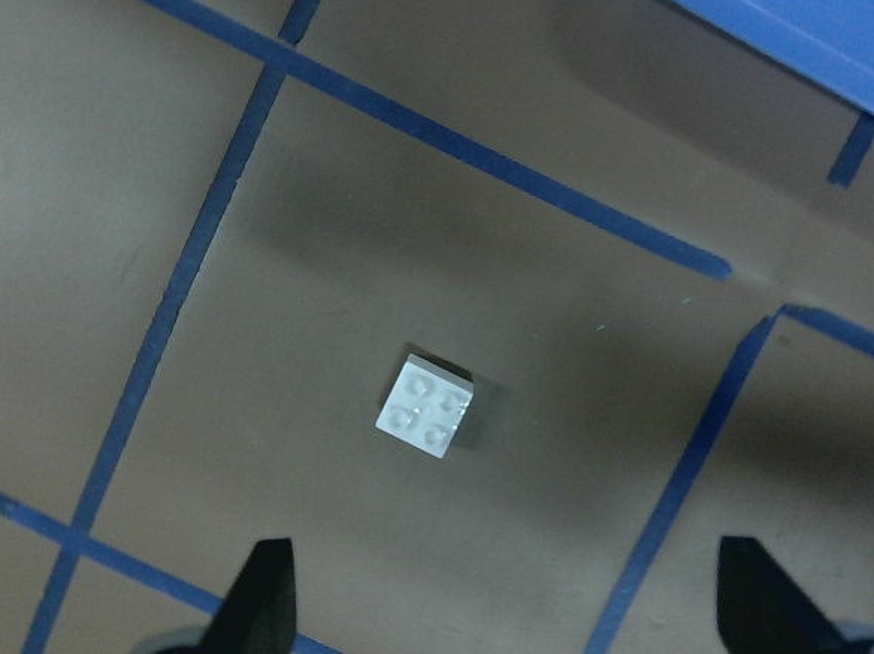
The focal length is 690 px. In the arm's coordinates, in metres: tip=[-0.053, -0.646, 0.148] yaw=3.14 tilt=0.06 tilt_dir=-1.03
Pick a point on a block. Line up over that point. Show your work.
Block: pixel (429, 399)
Going straight down, the gripper lands at: (495, 404)
Offset right in the picture: about -0.028 m
Offset up in the picture: about 0.007 m
Picture right, in the arm's axes = (cos(yaw), sin(yaw)) = (cos(3.14), sin(3.14)) = (-1.000, 0.002)
Picture up, in the arm's axes = (-sin(yaw), cos(yaw)) = (-0.002, -1.000)
Move = offset right * picture right + offset up * picture up = -0.028 * (-1.000, 0.002) + 0.007 * (-0.002, -1.000) = (0.028, -0.007) m
New position = tip + move = (-0.053, -0.646) + (0.028, -0.007) = (-0.025, -0.653) m
Distance to move = sqrt(0.028^2 + (-0.007)^2) = 0.029 m
Already lined up (within 0.02 m)? 0.029 >= 0.02, so no
